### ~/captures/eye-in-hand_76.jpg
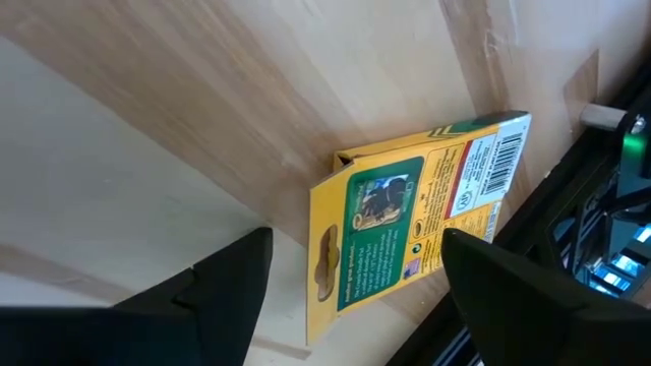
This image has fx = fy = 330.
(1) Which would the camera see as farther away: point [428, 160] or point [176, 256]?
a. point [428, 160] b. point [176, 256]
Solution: a. point [428, 160]
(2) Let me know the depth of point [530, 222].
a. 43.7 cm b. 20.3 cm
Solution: b. 20.3 cm
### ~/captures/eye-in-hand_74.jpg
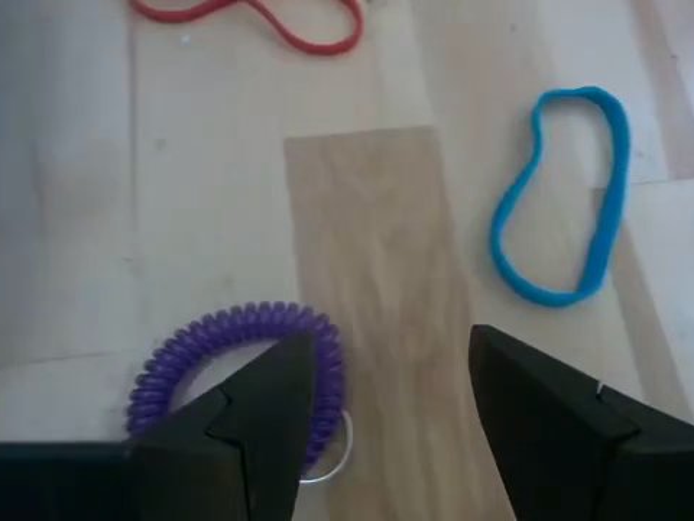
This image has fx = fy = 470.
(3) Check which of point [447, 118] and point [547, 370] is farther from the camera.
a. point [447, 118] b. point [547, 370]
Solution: a. point [447, 118]
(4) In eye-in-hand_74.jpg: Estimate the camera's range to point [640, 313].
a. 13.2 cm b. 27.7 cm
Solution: a. 13.2 cm
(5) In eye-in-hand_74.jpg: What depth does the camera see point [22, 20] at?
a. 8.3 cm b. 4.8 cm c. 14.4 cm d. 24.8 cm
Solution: c. 14.4 cm
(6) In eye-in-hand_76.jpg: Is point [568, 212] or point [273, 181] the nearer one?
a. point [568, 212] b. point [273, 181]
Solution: b. point [273, 181]
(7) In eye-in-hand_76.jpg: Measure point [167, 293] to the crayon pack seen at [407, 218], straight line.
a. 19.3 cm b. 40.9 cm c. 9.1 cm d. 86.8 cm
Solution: c. 9.1 cm
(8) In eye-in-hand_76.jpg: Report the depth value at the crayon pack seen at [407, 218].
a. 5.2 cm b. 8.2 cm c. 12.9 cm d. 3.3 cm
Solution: c. 12.9 cm
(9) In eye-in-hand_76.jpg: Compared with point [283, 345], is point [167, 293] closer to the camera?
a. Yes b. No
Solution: a. Yes
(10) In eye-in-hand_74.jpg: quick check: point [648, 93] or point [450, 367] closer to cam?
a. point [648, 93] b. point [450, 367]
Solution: b. point [450, 367]
